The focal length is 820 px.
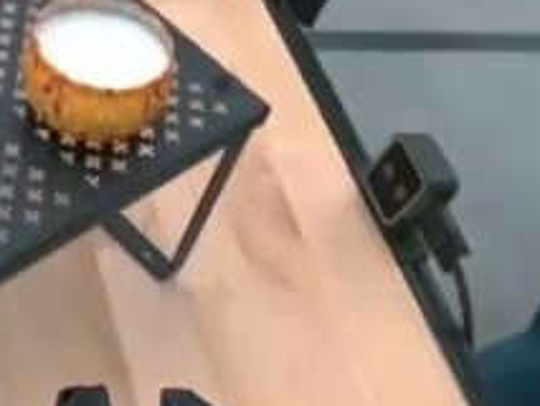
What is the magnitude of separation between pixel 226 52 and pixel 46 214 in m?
0.355

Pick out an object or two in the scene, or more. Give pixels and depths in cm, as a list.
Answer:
- gold tin (97,72): 32.4 cm

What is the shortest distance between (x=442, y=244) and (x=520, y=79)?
2087mm

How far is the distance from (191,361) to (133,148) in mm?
155

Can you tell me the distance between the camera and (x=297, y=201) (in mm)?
569

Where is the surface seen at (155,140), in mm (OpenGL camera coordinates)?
(-50, 27, -360)

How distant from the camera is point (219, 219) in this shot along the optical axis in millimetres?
534

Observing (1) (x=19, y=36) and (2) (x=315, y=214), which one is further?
(2) (x=315, y=214)

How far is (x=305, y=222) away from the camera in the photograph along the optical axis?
0.559m

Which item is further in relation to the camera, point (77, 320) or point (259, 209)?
point (259, 209)

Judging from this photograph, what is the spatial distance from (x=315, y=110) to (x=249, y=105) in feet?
0.799

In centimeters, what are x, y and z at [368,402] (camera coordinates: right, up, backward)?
(5.4, -11.4, -48.6)

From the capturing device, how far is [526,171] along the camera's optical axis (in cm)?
226.4

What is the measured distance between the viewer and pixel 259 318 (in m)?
0.495

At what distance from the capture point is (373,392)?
1.612 ft

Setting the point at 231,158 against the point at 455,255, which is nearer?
the point at 231,158

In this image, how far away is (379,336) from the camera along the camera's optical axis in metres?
0.519

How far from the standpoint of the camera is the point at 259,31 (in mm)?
675
